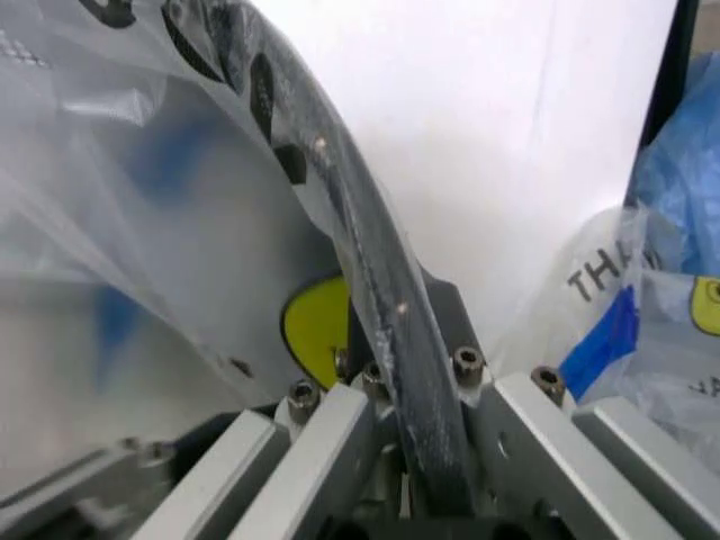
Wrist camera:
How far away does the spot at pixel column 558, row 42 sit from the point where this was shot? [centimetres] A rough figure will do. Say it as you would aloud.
thirty-three centimetres
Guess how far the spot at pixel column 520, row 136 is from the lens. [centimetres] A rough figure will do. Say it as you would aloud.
thirty-six centimetres
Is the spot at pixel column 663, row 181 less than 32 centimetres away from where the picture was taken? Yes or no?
no
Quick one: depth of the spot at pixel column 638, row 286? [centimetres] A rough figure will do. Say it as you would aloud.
thirty-six centimetres
